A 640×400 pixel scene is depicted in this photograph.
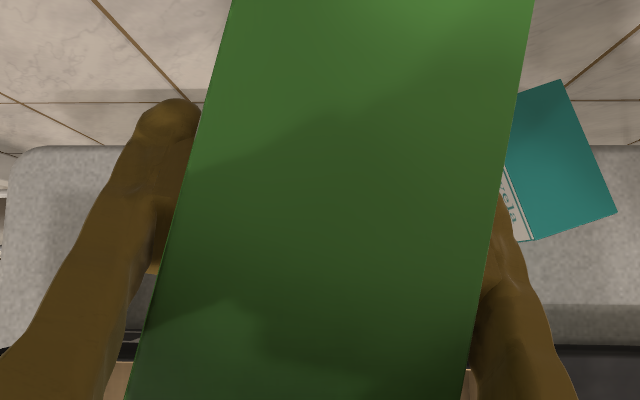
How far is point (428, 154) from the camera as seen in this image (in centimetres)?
10.1

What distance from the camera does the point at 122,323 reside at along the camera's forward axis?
8.0 cm

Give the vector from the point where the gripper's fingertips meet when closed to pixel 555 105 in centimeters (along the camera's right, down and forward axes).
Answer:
(13.8, -5.2, 14.6)

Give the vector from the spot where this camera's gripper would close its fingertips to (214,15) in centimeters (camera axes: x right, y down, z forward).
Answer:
(-7.9, -13.3, 21.6)

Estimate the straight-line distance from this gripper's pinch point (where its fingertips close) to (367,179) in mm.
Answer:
38

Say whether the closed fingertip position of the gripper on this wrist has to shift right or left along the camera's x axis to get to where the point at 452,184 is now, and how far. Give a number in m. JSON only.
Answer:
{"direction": "right", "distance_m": 0.027}

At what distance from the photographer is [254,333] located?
3.63 inches

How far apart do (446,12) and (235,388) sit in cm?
9.0

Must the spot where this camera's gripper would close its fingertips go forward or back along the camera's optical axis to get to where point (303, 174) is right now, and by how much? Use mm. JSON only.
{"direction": "back", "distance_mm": 39}

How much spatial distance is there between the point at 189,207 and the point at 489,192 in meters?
0.06

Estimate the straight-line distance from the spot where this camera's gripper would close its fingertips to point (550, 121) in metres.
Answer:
0.20

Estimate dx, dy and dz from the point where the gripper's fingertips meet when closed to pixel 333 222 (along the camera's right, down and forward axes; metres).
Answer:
(0.002, 0.008, -0.039)

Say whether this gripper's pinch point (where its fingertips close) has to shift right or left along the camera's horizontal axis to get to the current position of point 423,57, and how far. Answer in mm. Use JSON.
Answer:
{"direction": "right", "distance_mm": 21}

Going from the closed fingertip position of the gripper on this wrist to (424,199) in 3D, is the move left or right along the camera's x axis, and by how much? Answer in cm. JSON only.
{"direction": "right", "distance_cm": 2.1}

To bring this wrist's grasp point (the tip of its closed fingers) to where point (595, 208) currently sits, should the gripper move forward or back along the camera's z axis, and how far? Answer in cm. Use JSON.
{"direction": "forward", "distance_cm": 13.7}

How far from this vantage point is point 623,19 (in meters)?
0.35

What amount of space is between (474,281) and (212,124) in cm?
6.3

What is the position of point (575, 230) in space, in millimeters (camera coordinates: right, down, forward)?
(203, 24, 379)

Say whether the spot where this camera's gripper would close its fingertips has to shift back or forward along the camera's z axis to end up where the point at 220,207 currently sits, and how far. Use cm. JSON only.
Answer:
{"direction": "back", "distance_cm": 4.3}

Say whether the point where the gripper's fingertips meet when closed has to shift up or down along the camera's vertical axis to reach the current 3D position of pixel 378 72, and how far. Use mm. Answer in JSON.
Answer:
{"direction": "up", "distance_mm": 24}
